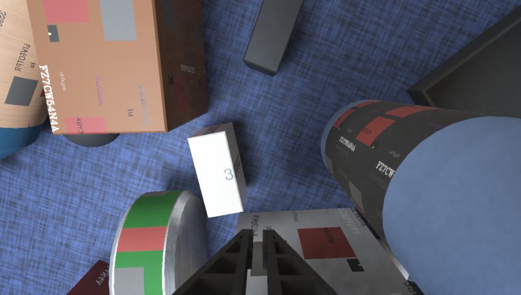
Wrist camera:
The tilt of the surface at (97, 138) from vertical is 39 deg.
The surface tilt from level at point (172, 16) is 90 deg.
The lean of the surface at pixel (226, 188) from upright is 90 deg.
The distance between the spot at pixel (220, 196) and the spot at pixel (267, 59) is 3 inches.
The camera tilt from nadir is 13 deg.
